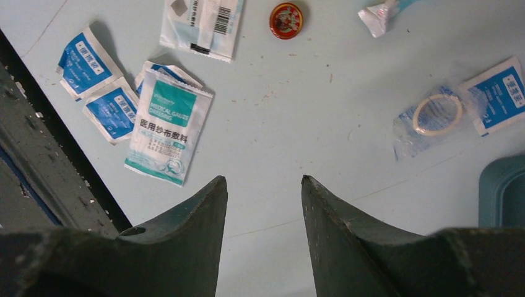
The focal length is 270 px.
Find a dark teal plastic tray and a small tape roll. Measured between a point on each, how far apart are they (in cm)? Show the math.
Dark teal plastic tray: pixel (502, 179), depth ≈ 21.8 cm
Small tape roll: pixel (425, 132), depth ≈ 21.6 cm
Offset in the image plane ≈ 7.6 cm
Depth offset = 21.8 − 21.6 = 0.2 cm
Distance = √(offset in the image plane² + depth offset²) = √(7.6² + 0.2²) = 7.6 cm
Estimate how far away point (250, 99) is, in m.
0.23
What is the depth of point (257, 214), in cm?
27.4
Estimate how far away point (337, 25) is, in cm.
20.7
